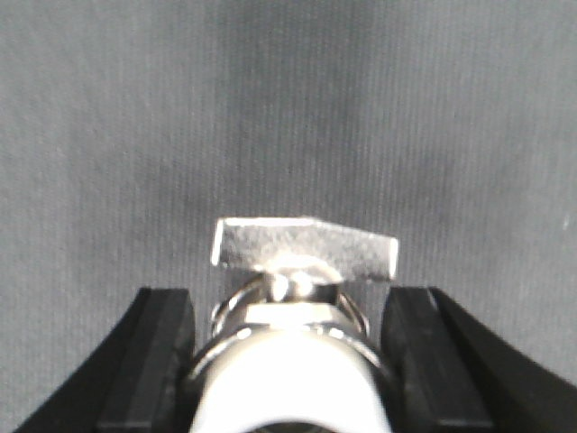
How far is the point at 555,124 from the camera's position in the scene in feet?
0.532

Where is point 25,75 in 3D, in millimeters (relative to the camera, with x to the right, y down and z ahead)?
(-98, -48, 169)

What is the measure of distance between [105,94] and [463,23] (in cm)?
13.4

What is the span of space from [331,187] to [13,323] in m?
0.134

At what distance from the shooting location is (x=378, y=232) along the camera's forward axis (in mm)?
165

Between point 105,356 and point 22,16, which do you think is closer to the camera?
point 105,356

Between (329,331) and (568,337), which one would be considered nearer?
(329,331)

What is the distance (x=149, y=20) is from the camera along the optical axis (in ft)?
0.547

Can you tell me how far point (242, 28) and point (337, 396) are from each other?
13.4 centimetres

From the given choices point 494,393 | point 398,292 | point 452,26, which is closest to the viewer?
point 494,393

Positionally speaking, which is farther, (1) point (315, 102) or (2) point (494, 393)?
(1) point (315, 102)

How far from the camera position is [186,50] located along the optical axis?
0.549ft

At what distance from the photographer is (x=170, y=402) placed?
0.268ft

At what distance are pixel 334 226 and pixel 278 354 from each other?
0.032 metres

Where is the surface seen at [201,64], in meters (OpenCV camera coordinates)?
(-0.032, -0.052, 0.168)

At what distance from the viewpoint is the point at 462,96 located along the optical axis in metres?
0.163

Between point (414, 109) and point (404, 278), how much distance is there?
0.062 m

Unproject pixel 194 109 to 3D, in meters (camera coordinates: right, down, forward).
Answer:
(-0.035, -0.035, 0.169)

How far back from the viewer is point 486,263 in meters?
0.165

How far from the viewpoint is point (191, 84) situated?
0.552ft

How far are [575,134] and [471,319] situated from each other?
0.105 m

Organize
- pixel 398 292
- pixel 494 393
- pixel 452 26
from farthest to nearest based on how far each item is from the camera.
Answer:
pixel 452 26, pixel 398 292, pixel 494 393

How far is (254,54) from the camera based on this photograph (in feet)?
0.548
